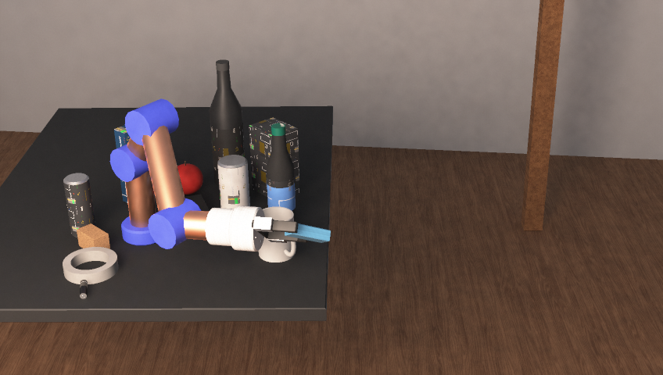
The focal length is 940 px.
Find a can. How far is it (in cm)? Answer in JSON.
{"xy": [79, 201], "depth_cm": 199.0}
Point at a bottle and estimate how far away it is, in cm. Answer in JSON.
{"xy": [281, 172], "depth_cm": 199.4}
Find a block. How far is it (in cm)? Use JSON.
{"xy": [311, 233], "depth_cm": 173.4}
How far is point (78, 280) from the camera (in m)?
1.860
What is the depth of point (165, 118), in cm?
186.4
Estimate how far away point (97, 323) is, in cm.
315.7
